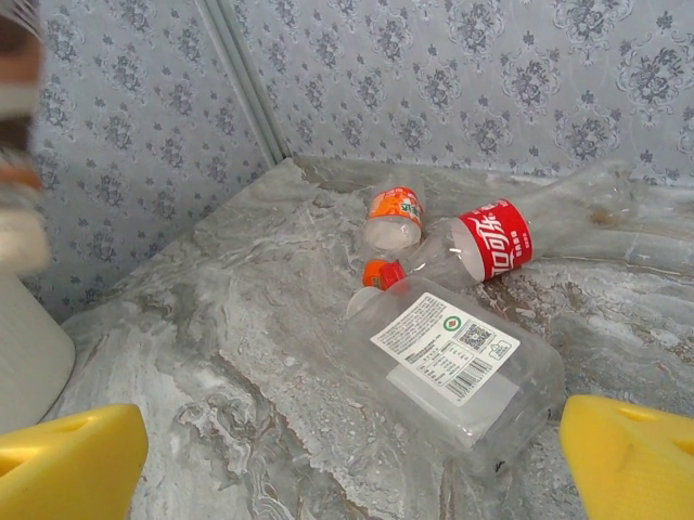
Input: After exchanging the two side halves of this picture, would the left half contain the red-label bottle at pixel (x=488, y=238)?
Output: yes
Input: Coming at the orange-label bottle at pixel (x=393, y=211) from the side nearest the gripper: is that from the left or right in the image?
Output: left
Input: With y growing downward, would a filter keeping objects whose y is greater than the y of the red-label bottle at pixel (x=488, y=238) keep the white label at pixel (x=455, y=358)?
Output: yes
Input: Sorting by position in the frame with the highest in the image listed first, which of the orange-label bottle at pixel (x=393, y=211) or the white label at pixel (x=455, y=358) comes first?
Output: the orange-label bottle
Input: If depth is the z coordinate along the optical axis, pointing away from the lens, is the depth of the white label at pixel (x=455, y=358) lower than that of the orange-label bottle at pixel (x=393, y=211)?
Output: yes
